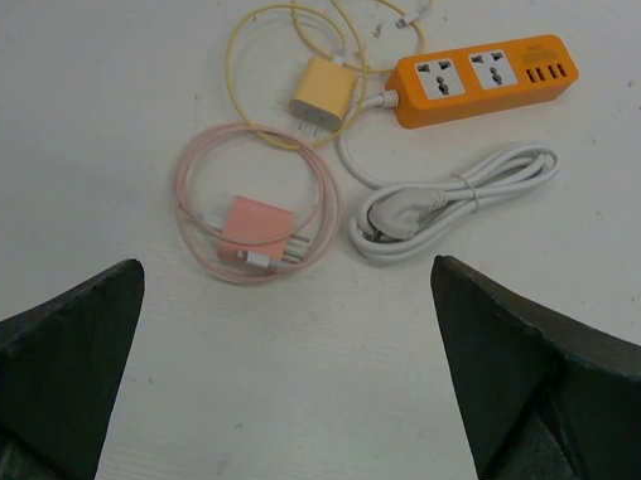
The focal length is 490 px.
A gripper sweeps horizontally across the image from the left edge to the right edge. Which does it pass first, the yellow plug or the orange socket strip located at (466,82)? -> the yellow plug
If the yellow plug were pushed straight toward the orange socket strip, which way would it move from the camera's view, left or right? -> right
